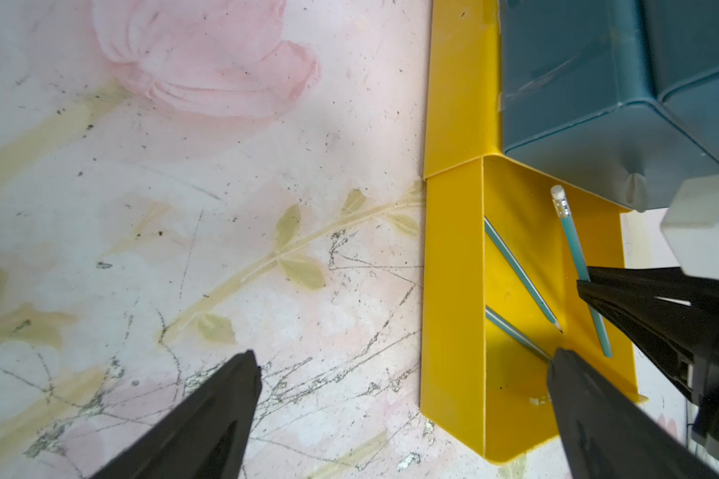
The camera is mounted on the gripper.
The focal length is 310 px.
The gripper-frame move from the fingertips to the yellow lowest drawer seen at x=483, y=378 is 0.044 metres to the right, 0.077 metres down and 0.050 metres forward.
